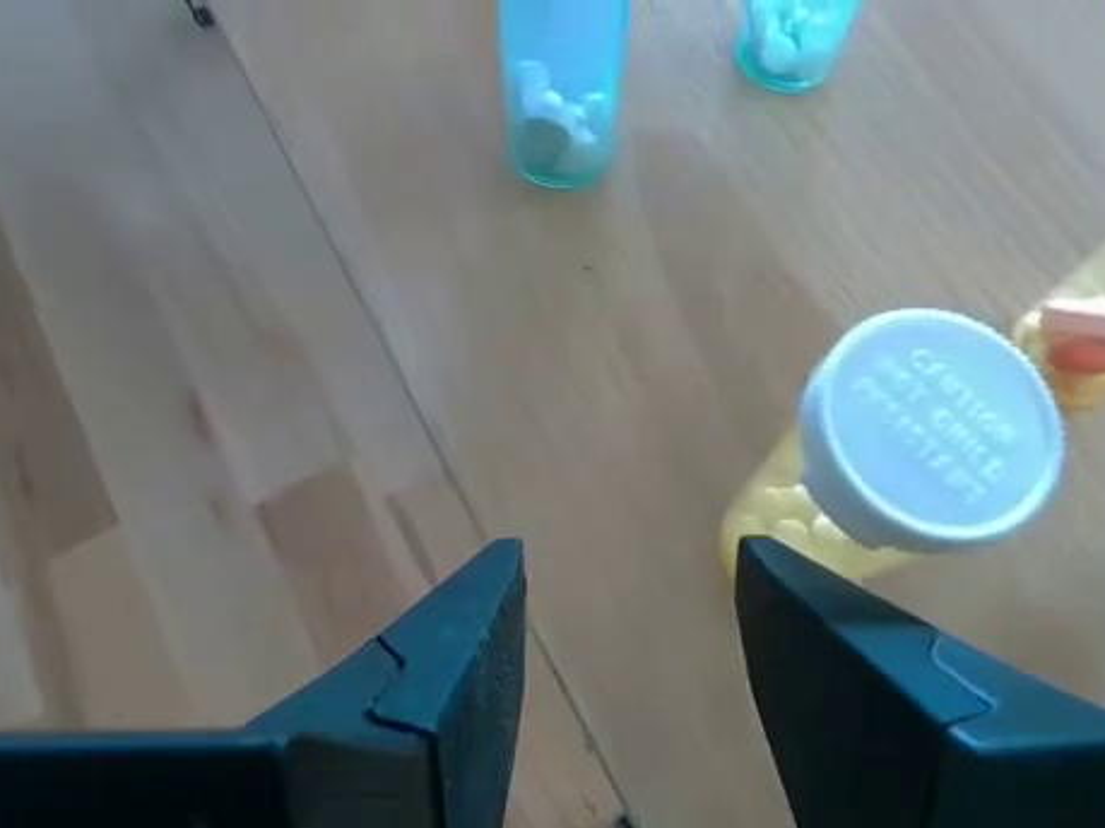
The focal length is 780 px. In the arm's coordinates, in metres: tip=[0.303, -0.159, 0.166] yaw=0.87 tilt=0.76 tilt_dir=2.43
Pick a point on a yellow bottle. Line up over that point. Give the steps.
Yellow bottle: pixel (916, 468)
Spot straight below the gripper: (627, 605)
Gap right in the picture ≈ 0.024 m
Gap up in the picture ≈ 0.002 m
Picture right, in the arm's axes = (cos(yaw), sin(yaw)) = (cos(0.87), sin(0.87)) = (0.645, 0.764)
Picture up, in the arm's axes = (-sin(yaw), cos(yaw)) = (-0.764, 0.645)
Move = gap right × picture right + gap up × picture up = 0.024 × (0.645, 0.764) + 0.002 × (-0.764, 0.645) = (0.014, 0.020) m
Goal = tip + move = (0.303, -0.159) + (0.014, 0.020) = (0.317, -0.139) m
Distance to move = √(0.014² + 0.020²) = 0.024 m
Lined up already (within 0.02 m)? 0.024 ≥ 0.02, so no
